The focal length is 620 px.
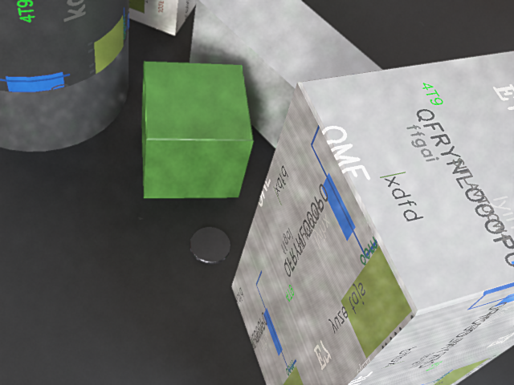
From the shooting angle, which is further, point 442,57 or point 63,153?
point 442,57

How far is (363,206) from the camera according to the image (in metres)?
0.142

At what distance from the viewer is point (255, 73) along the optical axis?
292mm

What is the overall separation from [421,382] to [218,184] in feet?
0.398

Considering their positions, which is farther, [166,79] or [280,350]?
[166,79]

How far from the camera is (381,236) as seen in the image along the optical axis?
138 millimetres

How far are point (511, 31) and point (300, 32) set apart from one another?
179 mm

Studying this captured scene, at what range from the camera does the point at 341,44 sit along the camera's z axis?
0.976 feet

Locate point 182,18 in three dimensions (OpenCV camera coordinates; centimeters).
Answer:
(-4.2, -9.7, 34.5)

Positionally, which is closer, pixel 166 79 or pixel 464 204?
pixel 464 204

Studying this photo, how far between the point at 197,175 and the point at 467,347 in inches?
5.33

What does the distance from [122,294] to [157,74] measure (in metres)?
0.095

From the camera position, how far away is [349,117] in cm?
15.6

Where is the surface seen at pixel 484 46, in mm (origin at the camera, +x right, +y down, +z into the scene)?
(143, -92, 386)

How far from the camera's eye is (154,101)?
0.844 feet

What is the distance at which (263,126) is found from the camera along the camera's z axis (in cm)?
31.0

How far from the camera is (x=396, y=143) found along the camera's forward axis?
0.154 m
